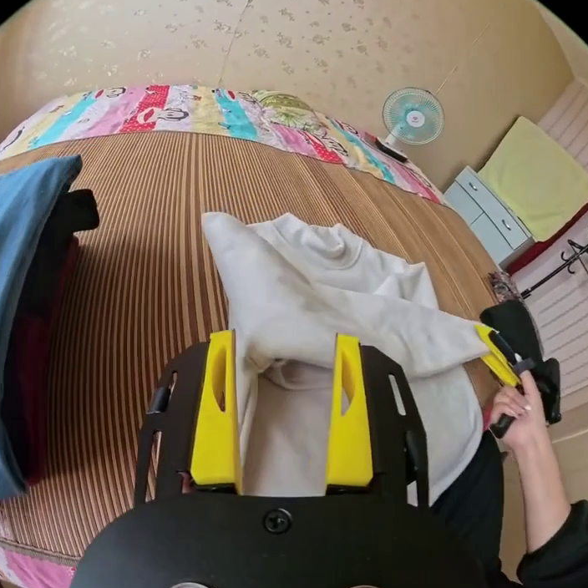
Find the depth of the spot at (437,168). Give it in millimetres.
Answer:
2128 millimetres
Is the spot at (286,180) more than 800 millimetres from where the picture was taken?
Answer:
no
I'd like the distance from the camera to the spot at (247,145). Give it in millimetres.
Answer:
735 millimetres
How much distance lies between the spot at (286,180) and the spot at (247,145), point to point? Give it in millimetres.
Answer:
230 millimetres
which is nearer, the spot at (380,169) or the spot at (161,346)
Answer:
the spot at (161,346)
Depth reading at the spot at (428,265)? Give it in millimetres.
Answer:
719 millimetres
